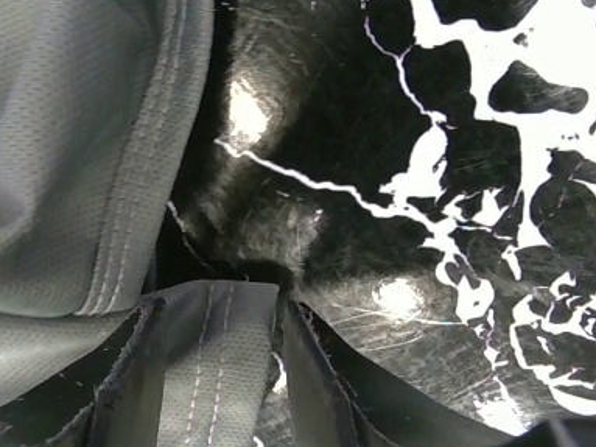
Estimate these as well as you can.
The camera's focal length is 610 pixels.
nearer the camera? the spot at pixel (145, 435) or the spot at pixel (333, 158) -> the spot at pixel (145, 435)
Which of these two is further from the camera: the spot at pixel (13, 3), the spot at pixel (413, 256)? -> the spot at pixel (413, 256)
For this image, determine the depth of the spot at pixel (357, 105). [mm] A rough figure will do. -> around 135 mm
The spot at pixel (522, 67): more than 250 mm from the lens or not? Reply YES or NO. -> NO
